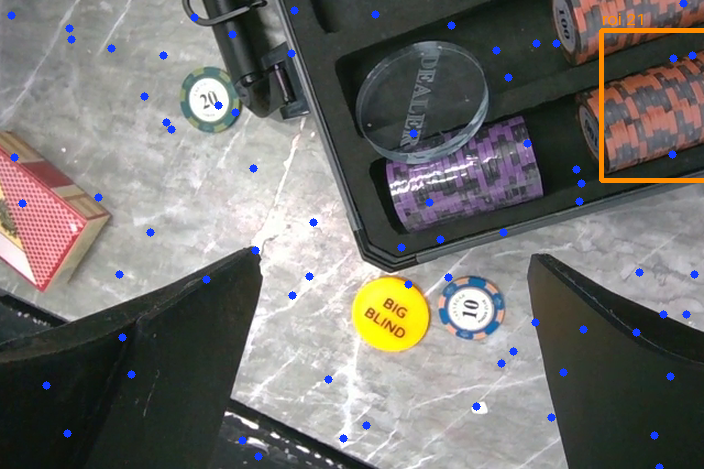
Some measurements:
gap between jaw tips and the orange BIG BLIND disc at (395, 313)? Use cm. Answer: About 15.8 centimetres.
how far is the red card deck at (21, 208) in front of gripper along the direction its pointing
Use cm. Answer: About 11.0 centimetres.
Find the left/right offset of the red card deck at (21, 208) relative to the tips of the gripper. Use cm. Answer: Left: 24.5 centimetres.
